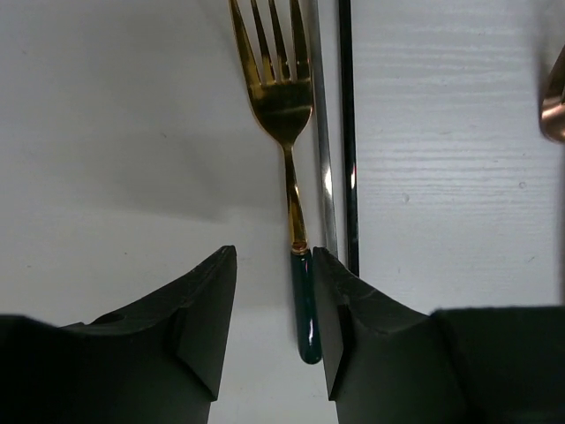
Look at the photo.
Q1. Is point (148, 140) nearer to the point the photo was taken from than point (280, 304)? Yes or no?
A1. Yes

Q2. Distance from point (380, 41) to point (278, 315)?
A2. Around 148 mm

Q3. Depth of point (478, 107) from the viewer?
A3. Around 131 mm

Q4. Tell me the distance from the camera to point (380, 41).
A4. Around 120 mm

Q5. how far away is point (278, 315) from the camera in this shot
A5. Around 200 mm

Q6. How far apart, point to point, are point (148, 140) and point (323, 367)?
A6. Around 174 mm

